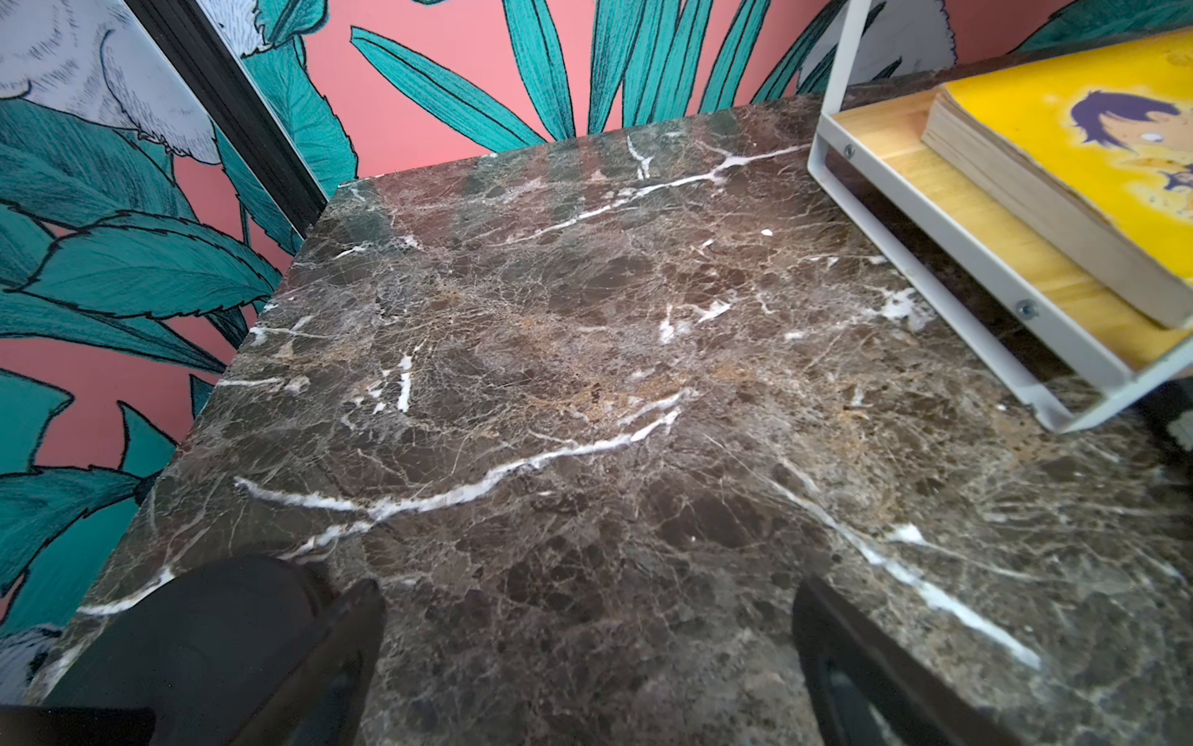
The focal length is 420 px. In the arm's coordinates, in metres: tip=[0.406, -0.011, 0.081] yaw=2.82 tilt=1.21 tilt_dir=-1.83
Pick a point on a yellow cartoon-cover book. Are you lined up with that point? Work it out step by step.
Yellow cartoon-cover book: pixel (1064, 162)
Where the gripper would land if lowered vertically: (612, 658)
Gap right in the image ≈ 0.203 m
Gap up in the image ≈ 0.144 m
Image right, in the arm's axes = (cos(yaw), sin(yaw)) = (cos(2.82), sin(2.82)) = (-0.949, 0.316)
Image up, in the arm's axes = (-sin(yaw), cos(yaw)) = (-0.316, -0.949)
Move = gap right × image right + gap up × image up = 0.203 × (-0.949, 0.316) + 0.144 × (-0.316, -0.949) = (-0.238, -0.073) m
Goal = tip + move = (0.406, -0.011) + (-0.238, -0.073) = (0.168, -0.084) m
Length of the move = √((-0.238)² + (-0.073)²) = 0.249 m
Lined up (within 0.02 m)? 0.249 ≥ 0.02, so no
